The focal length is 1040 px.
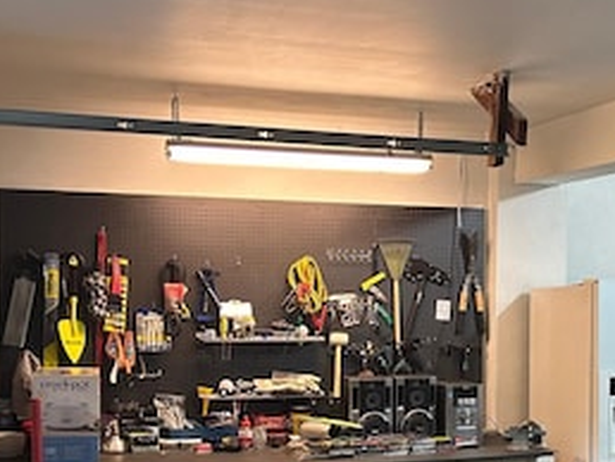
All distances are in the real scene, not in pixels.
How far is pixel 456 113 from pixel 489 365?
1.41 m

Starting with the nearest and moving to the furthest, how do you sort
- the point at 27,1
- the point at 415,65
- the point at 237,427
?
the point at 27,1
the point at 415,65
the point at 237,427

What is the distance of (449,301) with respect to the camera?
5717mm

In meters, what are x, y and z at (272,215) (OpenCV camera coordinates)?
(-0.17, -0.07, 5.56)

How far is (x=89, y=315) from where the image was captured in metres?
5.29

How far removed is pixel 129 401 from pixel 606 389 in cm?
238

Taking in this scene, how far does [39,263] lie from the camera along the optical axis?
530cm

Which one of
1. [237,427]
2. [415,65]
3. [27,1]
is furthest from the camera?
[237,427]

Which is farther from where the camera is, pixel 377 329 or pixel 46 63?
pixel 377 329

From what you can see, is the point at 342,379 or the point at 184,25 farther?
the point at 342,379

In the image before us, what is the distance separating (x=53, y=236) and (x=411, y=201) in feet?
6.07

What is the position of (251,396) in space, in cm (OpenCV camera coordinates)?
(-28, 85, 536)

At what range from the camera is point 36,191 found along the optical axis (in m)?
5.35

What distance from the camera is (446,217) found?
19.0 feet

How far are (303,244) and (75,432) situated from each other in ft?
5.29

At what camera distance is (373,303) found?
18.4ft

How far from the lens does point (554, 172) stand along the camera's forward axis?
5.40 metres

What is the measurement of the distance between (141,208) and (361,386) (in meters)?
1.44

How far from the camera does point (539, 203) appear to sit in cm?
586

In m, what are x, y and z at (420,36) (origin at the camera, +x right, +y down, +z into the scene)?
(0.42, -0.71, 3.93)

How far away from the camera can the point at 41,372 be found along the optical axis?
4.64m

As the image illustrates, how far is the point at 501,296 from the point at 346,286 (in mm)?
888

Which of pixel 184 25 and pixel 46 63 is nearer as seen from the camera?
pixel 184 25
